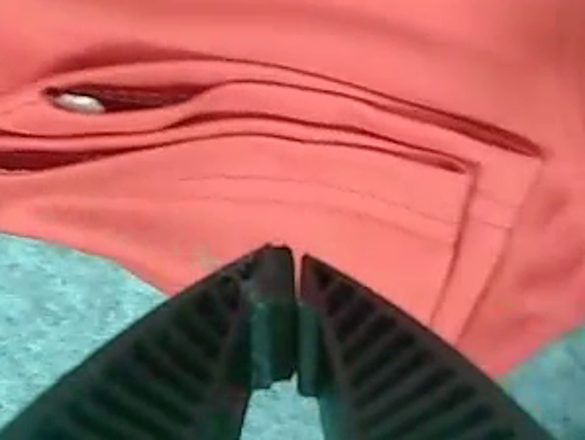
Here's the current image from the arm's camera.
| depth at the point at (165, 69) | 18 cm |
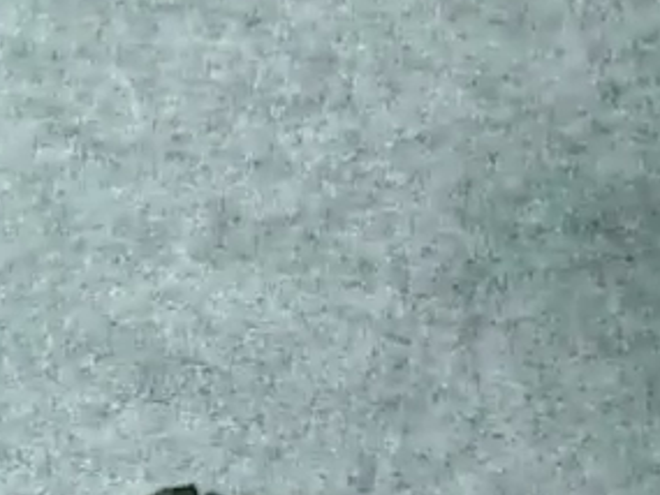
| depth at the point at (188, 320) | 30 cm |
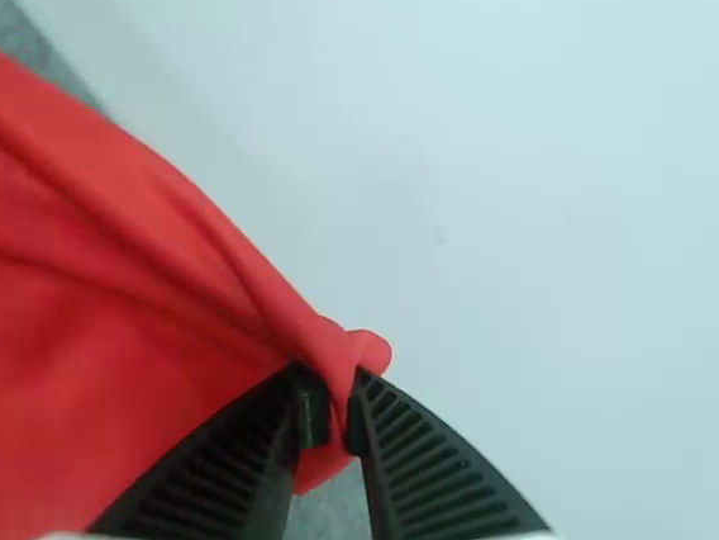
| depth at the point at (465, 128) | 26 cm |
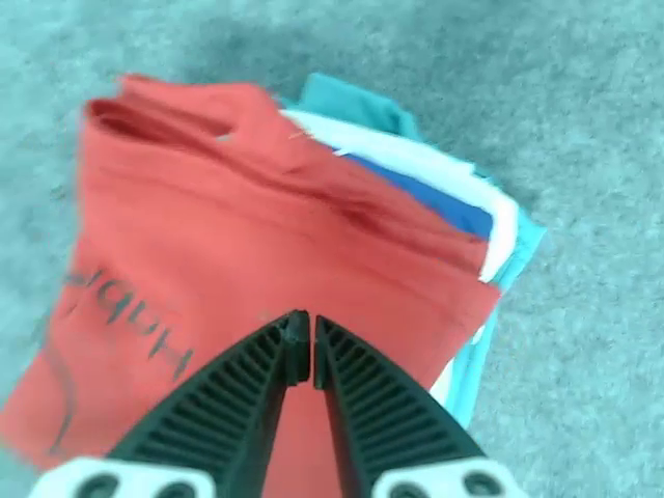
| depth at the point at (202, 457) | 8 cm |
